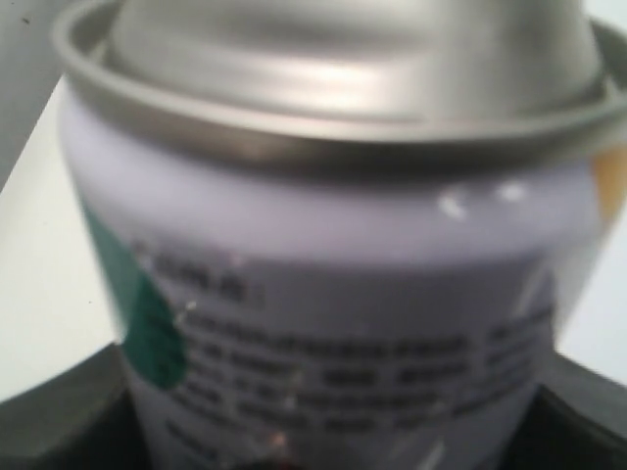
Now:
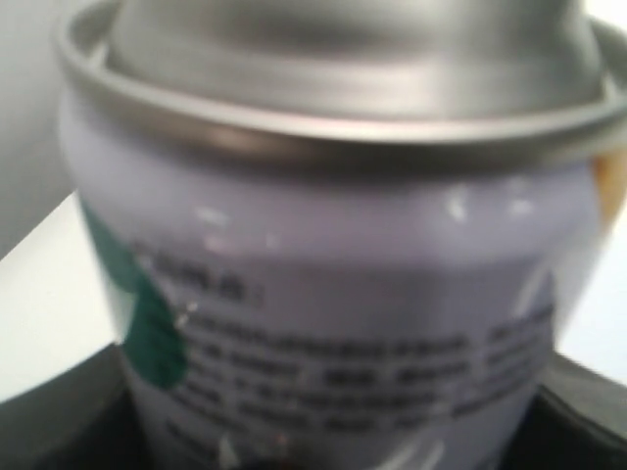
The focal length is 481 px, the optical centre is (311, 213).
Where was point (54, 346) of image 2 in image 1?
[73, 270]
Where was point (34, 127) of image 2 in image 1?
out of view
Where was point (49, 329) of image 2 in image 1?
[64, 256]
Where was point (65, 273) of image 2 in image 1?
[61, 200]
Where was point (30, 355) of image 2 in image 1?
[55, 284]
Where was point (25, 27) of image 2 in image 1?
out of view
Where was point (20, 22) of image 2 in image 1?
out of view
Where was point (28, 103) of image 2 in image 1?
out of view
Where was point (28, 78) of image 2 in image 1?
out of view
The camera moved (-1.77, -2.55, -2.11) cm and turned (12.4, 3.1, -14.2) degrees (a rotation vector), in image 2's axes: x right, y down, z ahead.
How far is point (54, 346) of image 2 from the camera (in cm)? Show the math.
Match in image 1: (73, 270)
Lens distortion: small
Corrected for the turn = (73, 270) rotated by (-12.4, -3.1, 14.2) degrees = (10, 313)
Shift in x = 10 - 54 = -44 px
Pixels from centre = 10 - 311 = -301 px
Depth = (focal length * move right - pixels from centre * move ahead) / shift = (481 * (-1.77) - (-301) * (-2.11)) / (-44) = (-851.37 - 635.11) / (-44) = -1486.48 / (-44) = 33.8 cm
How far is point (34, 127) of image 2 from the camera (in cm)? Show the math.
Match in image 1: out of view, so can't triangulate
Estimated depth ~ 44.2 cm
